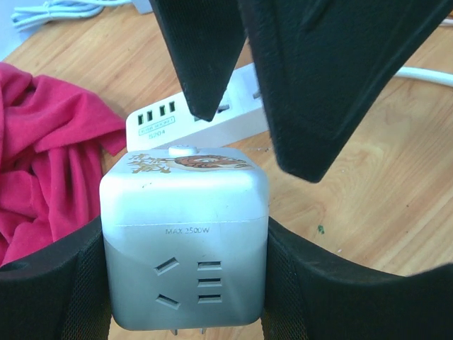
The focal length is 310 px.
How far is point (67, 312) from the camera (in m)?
0.080
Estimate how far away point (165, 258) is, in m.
0.098
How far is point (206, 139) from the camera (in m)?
0.251
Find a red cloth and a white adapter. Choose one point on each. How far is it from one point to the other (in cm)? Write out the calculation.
Red cloth: pixel (8, 190), depth ≈ 26.7 cm
White adapter: pixel (183, 194), depth ≈ 9.4 cm
Difference in the image plane ≈ 15.8 cm
Depth difference = 26.7 - 9.4 = 17.3 cm
Distance = √(difference in the image plane² + depth difference²) = √(15.8² + 17.3²) = 23.4 cm
